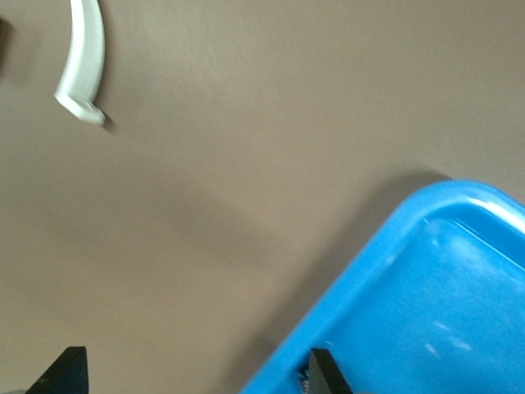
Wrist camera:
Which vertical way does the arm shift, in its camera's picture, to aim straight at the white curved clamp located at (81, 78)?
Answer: Up.
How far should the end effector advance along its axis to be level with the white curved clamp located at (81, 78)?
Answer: 11.4 centimetres.
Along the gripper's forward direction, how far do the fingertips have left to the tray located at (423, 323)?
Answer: 8.0 centimetres.
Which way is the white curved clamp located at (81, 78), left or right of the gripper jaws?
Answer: Left.
